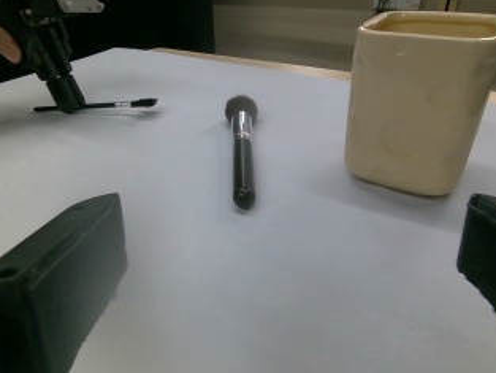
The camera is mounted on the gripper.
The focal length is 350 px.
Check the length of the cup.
About 0.131 m.
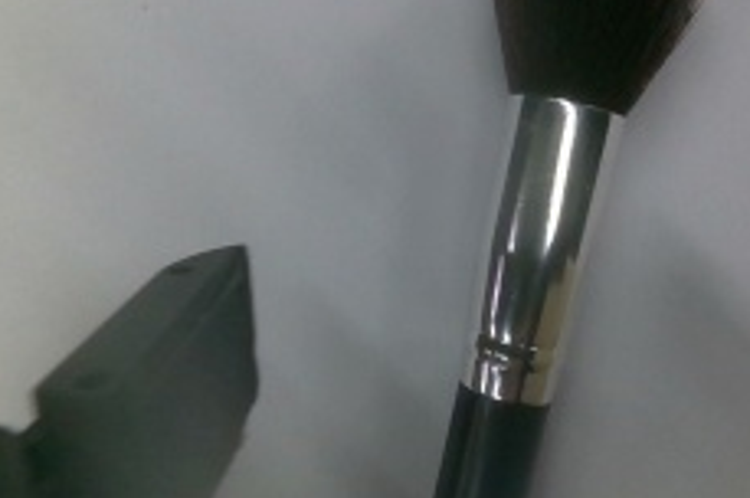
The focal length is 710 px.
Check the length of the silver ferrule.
About 0.049 m.
